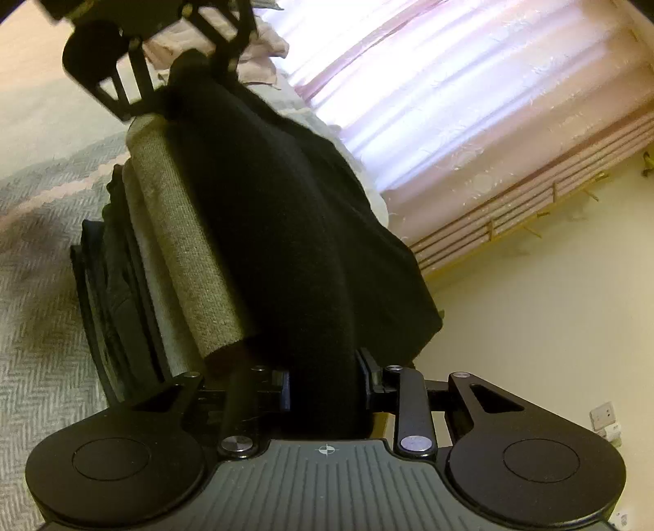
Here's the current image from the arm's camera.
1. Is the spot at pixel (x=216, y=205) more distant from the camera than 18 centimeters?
nope
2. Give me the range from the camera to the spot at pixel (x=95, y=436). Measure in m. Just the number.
0.046
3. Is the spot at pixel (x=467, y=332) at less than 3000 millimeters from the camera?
yep
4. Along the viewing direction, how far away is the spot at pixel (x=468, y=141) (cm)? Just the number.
133.0
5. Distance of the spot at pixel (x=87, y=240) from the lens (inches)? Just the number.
9.0
